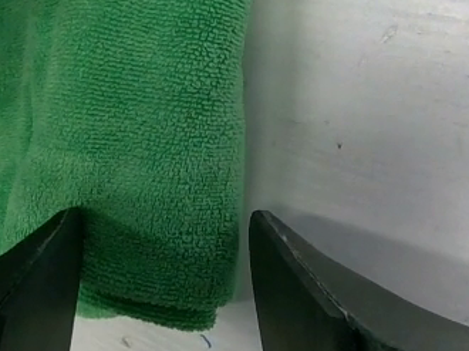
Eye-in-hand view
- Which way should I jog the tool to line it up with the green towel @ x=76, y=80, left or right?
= left
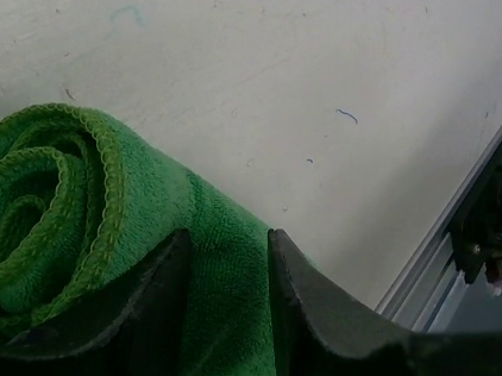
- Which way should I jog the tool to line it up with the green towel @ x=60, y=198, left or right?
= left
